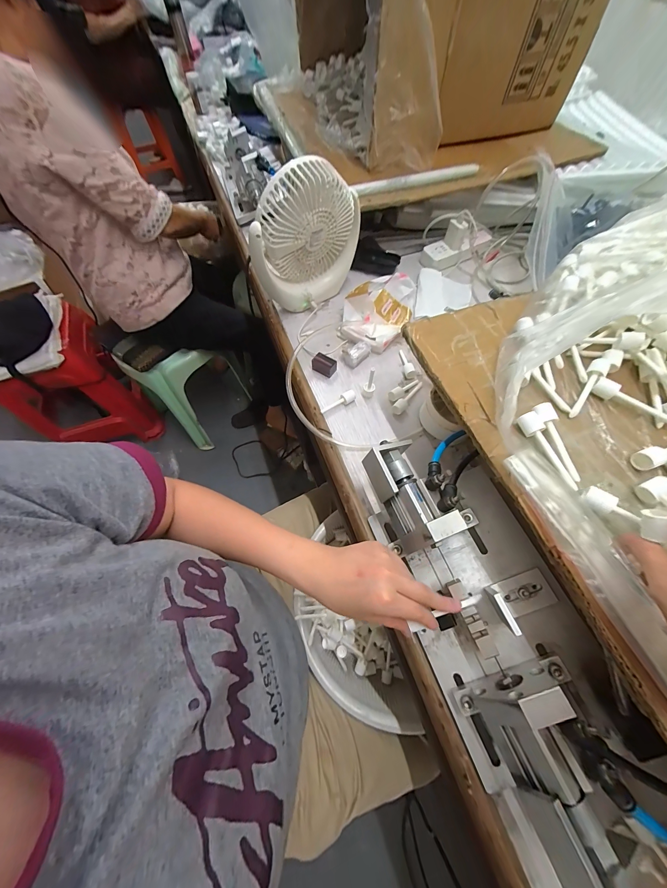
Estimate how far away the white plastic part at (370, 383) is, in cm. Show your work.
Opposite edges: (374, 368), (364, 397)
Physical span ≈ 5.0 cm
Apparent span = √((374 - 364)² + (397 - 368)²) = 31 px
Focal length ≈ 300 px
Distance = focal length × physical span / apparent span = 300 × 5.0 / 31 = 48.4 cm
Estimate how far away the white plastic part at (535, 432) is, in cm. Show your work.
Opposite edges: (531, 410), (577, 490)
Physical span ≈ 9.0 cm
Apparent span = √((577 - 531)² + (490 - 410)²) = 92 px
Distance = focal length × physical span / apparent span = 300 × 9.0 / 92 = 29.3 cm
